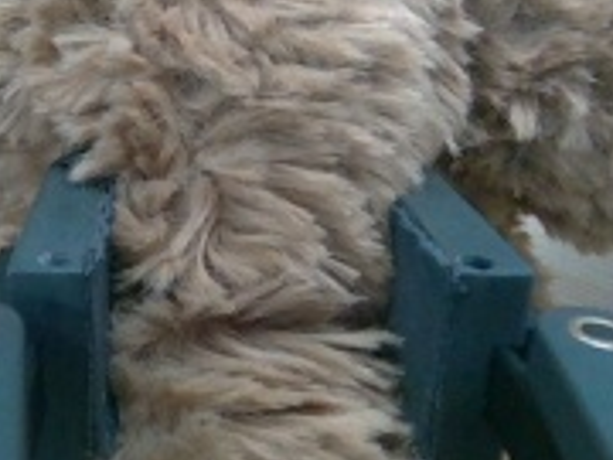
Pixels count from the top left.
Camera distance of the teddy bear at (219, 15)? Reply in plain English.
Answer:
Somewhere near 8.2 cm.
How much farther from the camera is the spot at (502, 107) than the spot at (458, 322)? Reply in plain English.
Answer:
2.1 cm behind.
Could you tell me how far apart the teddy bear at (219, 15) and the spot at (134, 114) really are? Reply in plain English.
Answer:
Straight line: 1.5 cm.
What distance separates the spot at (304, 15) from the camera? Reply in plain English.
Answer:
The spot at (304, 15) sits about 8.3 cm away.
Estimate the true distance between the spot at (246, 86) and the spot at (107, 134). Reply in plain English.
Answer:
That's roughly 1.6 cm.
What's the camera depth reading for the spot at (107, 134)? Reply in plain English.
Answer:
I'd say 8.0 cm.
